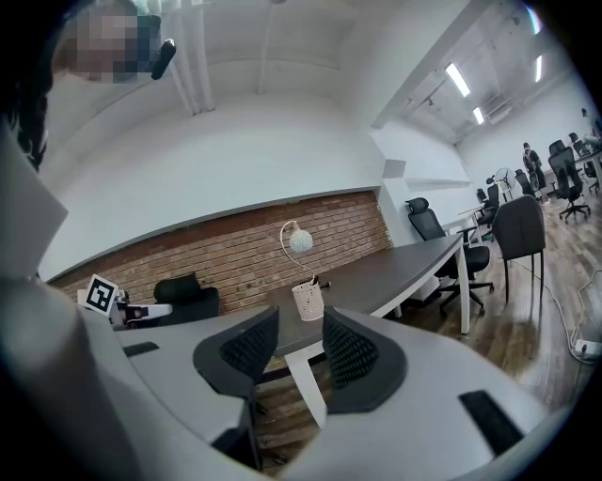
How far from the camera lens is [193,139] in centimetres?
105.4

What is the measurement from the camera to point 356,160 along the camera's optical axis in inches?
56.73

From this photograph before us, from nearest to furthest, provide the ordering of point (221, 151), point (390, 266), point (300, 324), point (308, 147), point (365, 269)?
1. point (300, 324)
2. point (390, 266)
3. point (365, 269)
4. point (221, 151)
5. point (308, 147)

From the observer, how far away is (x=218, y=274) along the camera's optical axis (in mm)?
999

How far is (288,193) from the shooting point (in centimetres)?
114.3

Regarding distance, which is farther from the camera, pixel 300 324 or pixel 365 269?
pixel 365 269

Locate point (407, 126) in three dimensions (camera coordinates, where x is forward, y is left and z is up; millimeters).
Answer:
(2206, -2334, 2433)

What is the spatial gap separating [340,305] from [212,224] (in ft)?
3.705

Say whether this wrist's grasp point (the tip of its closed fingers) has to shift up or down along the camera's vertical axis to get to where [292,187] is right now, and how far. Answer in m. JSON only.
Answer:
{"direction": "up", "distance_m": 0.471}

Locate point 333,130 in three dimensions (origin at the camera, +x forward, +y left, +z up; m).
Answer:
(1.486, -0.392, 1.313)

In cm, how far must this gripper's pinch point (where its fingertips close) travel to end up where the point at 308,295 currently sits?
31.6

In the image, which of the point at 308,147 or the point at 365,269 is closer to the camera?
the point at 365,269

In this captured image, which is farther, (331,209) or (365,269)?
(331,209)

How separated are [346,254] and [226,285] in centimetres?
106.6

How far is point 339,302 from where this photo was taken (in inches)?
18.54

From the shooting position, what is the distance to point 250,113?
1.282 meters

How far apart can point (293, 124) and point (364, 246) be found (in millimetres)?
1549

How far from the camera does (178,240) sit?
0.972m

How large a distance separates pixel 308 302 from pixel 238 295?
2.727 ft

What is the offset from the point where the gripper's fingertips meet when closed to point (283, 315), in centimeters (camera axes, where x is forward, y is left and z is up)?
(38.5, 6.0, -24.2)

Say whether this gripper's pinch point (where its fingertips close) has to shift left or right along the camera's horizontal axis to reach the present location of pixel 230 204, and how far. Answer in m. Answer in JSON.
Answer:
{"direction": "left", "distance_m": 0.535}

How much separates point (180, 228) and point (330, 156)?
1585mm

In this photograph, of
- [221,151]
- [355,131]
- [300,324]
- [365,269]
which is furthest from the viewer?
[355,131]

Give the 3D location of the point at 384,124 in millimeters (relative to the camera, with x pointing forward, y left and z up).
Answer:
(1360, -1041, 1417)

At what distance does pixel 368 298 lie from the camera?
419mm

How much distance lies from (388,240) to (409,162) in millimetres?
1473

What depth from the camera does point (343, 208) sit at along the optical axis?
140.2 cm
